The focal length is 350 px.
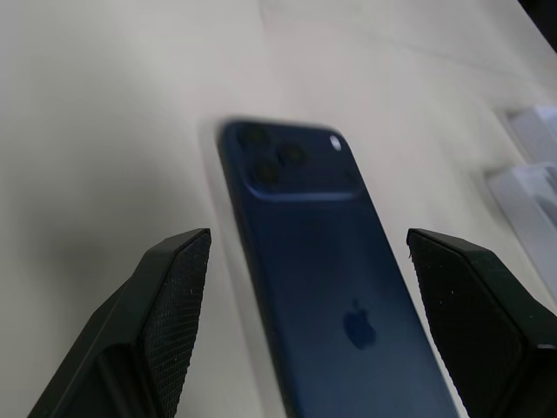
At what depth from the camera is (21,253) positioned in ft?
0.339

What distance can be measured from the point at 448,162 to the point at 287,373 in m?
0.203

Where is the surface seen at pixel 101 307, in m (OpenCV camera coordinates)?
(-0.034, 0.018, 0.065)

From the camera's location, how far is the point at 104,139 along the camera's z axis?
0.133 m

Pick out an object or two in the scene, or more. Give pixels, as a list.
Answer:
- phone (323, 286)

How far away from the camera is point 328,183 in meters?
0.176

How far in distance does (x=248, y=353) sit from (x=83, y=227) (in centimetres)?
7.2

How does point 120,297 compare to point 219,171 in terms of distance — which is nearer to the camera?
point 120,297

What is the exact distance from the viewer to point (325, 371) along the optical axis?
0.434ft

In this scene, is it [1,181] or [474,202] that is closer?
[1,181]

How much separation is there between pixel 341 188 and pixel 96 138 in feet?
0.376

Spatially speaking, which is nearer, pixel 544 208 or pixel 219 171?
pixel 219 171

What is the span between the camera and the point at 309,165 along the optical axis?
0.571ft

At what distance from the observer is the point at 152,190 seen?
0.133m

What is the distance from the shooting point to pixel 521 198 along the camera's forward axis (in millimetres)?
260

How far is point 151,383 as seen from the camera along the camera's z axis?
0.061 metres

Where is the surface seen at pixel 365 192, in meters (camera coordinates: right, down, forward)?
(0.047, -0.010, 0.187)
